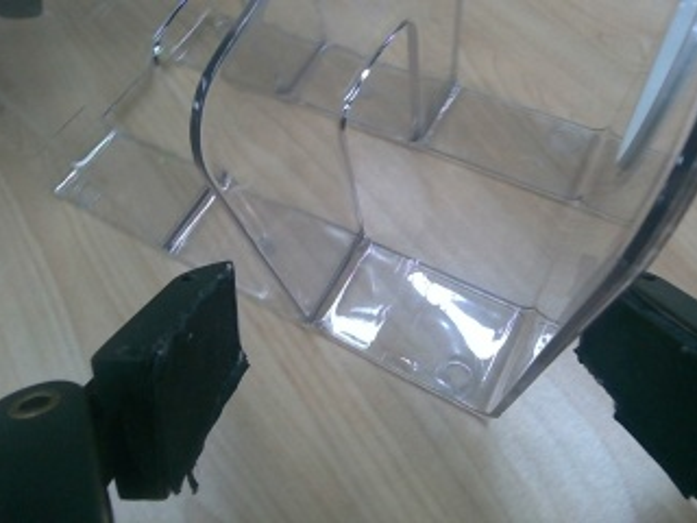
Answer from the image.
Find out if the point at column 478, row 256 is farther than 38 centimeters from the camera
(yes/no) No
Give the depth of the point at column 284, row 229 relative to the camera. About 22.0 centimeters
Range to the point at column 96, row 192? About 24.7 centimeters
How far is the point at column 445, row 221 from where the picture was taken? About 20.9 centimeters
